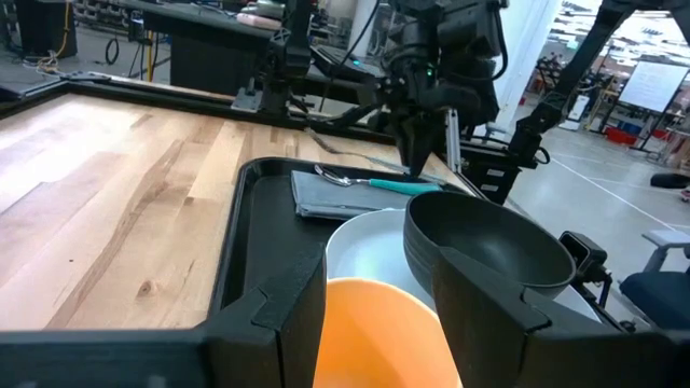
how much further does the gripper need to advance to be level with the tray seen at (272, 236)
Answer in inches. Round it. Approx. 10 inches.
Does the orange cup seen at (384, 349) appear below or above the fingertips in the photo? Below.
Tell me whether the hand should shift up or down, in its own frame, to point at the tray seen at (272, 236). Down.
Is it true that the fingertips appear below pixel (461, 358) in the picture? No.
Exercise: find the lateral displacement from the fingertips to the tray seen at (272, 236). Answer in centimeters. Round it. 10 centimeters left.
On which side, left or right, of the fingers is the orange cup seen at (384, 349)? Right.
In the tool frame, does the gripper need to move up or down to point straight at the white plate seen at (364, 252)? Down.
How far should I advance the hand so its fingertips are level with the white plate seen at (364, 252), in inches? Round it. Approx. 9 inches.
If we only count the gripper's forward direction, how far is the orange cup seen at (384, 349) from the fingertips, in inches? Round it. Approx. 3 inches.
